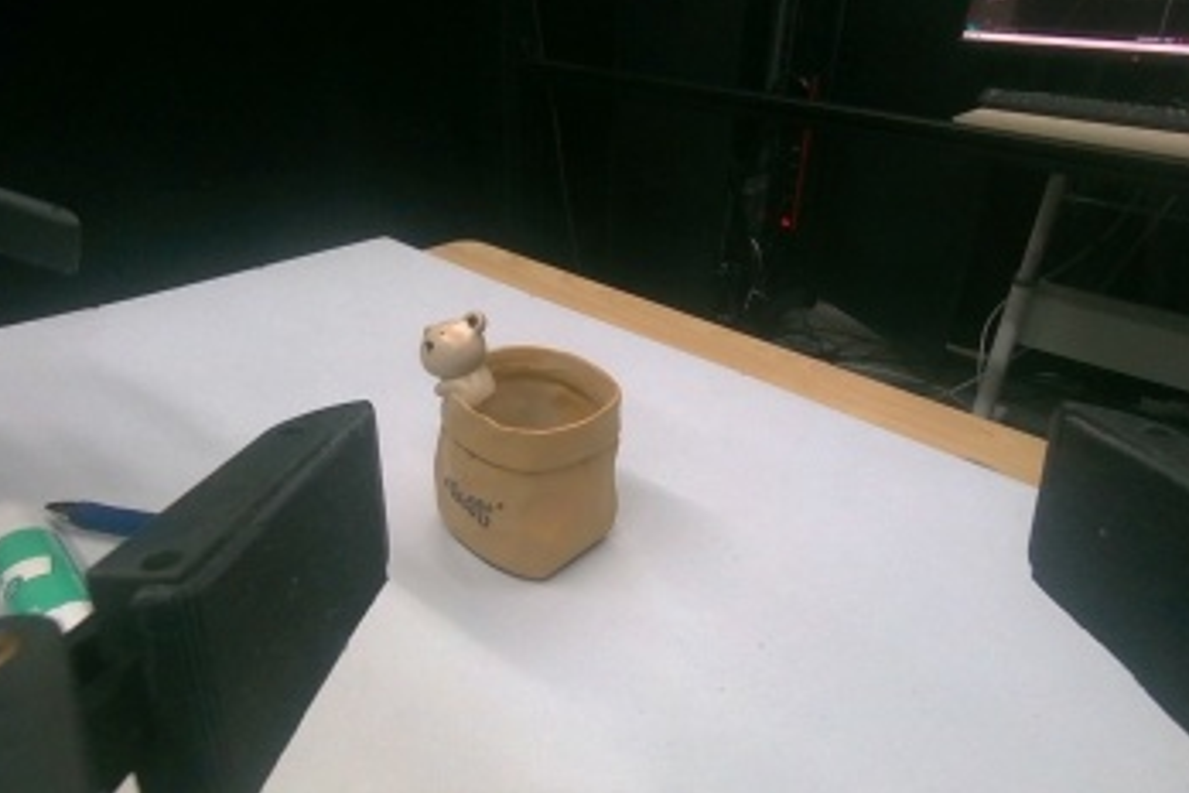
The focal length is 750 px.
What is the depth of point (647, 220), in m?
1.627
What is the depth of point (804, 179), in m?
2.059
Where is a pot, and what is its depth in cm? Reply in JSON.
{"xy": [524, 466], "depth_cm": 29.0}
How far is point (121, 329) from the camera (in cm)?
50.7
